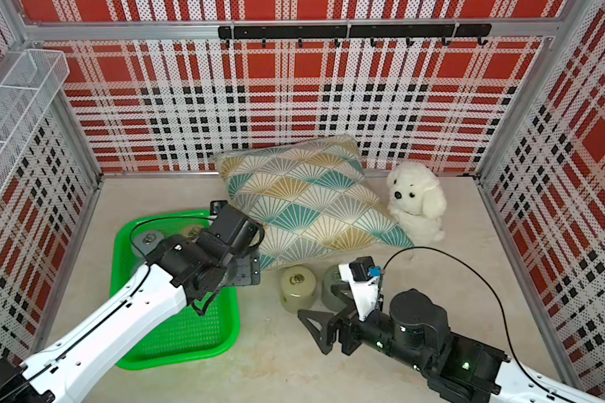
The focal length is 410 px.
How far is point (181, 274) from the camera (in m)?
0.506
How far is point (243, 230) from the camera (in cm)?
59.5
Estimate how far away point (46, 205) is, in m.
1.038
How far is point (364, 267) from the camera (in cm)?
60.7
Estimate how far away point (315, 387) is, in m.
0.863
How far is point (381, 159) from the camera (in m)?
1.269
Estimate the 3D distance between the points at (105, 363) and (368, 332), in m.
0.374
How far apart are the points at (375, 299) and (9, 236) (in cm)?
77.4
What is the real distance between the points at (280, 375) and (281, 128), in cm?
66.5
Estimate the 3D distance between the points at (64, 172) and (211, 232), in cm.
74.0
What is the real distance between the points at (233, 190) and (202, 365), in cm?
41.8
